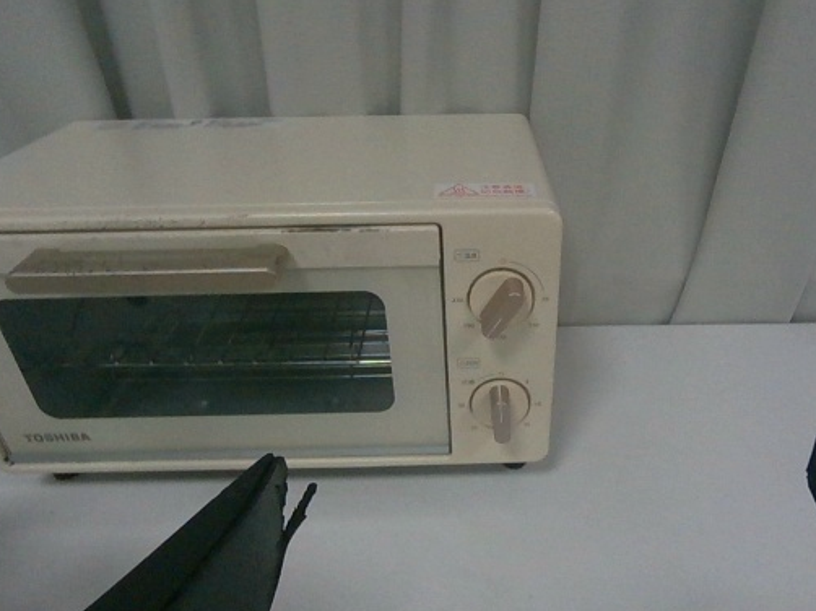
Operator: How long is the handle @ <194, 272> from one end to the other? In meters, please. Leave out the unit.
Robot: 0.134
